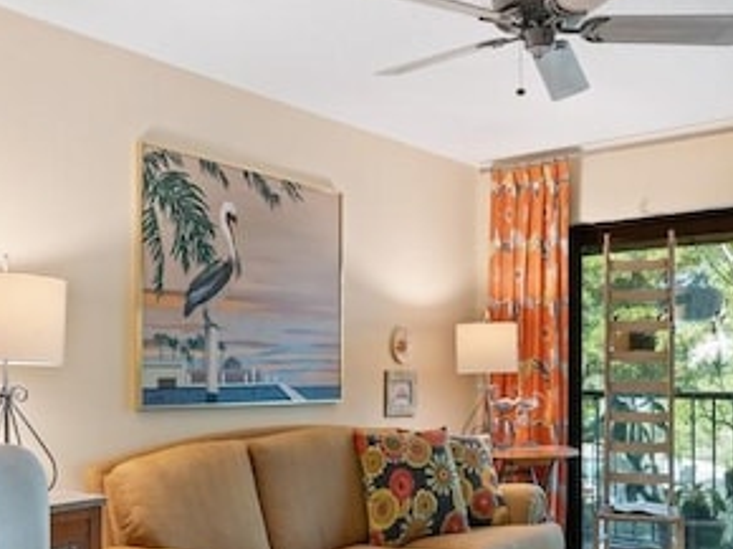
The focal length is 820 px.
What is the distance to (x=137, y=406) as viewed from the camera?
333 centimetres

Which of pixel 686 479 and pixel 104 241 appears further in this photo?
pixel 686 479

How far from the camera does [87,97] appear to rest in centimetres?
330

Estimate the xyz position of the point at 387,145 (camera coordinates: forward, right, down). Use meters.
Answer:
(4.67, 0.13, -0.70)

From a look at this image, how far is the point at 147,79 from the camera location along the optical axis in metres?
3.51

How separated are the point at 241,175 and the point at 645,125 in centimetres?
213

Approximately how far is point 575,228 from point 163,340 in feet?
8.77

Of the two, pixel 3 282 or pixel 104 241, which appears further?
pixel 104 241

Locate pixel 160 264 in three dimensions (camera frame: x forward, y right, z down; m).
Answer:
(3.45, -0.84, -0.03)

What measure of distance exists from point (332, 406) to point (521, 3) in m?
2.33

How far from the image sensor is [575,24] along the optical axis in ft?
8.23

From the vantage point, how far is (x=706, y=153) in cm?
442

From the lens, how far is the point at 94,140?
10.9ft

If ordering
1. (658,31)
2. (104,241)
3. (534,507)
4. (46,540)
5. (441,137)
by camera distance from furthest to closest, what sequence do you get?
1. (441,137)
2. (534,507)
3. (104,241)
4. (658,31)
5. (46,540)

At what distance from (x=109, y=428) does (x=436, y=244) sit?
2.36 meters

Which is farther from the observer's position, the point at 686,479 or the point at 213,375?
the point at 686,479

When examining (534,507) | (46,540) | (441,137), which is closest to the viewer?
(46,540)

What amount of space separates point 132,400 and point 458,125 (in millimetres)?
2222

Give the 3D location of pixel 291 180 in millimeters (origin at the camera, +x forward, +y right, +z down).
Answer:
(4061, -351, -436)

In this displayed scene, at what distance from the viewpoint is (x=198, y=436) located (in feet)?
11.6

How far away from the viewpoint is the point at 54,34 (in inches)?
127

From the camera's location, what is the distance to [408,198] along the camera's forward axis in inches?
188

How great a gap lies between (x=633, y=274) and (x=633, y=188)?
493 millimetres
